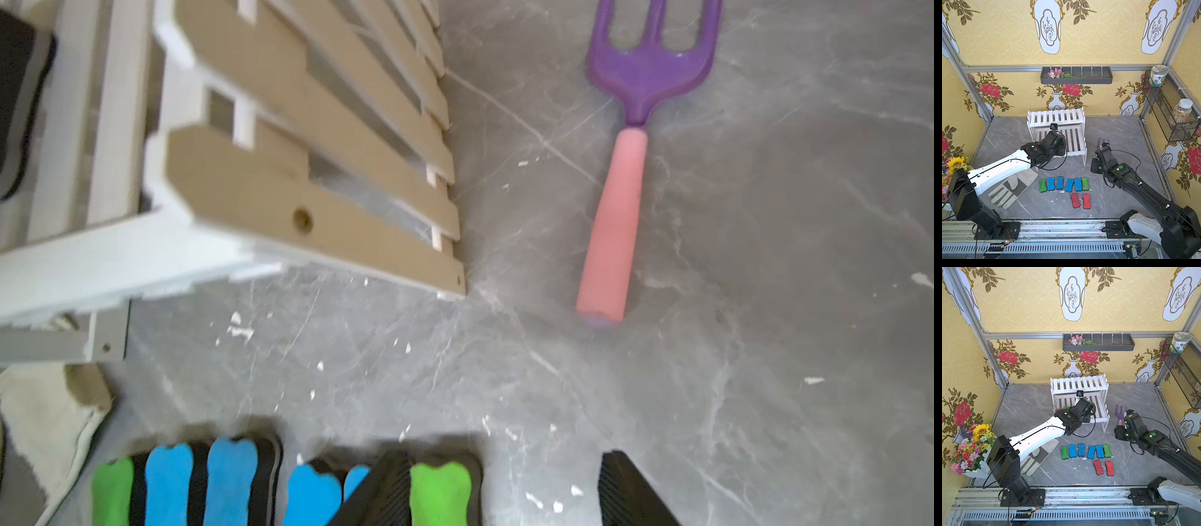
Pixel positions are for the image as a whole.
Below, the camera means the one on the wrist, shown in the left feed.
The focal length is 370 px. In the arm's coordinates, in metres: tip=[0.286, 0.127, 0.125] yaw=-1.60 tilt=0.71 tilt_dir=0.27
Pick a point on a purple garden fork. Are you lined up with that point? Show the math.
Purple garden fork: pixel (643, 77)
Spot straight below the gripper: (551, 403)
Error right in the picture ≈ 0.060 m
Error up in the picture ≈ 0.174 m
Picture right, in the arm's axes = (cos(yaw), sin(yaw)) = (cos(-1.60), sin(-1.60)) = (-0.029, -1.000)
Picture up, in the arm's axes = (-sin(yaw), cos(yaw)) = (1.000, -0.029)
Move = error right × picture right + error up × picture up = 0.060 × (-0.029, -1.000) + 0.174 × (1.000, -0.029) = (0.172, -0.065) m
New position = tip + move = (0.286, 0.127) + (0.172, -0.065) = (0.458, 0.062) m
Distance to move = √(0.172² + (-0.065)²) = 0.184 m
Lined up (within 0.02 m)? 0.184 ≥ 0.02, so no
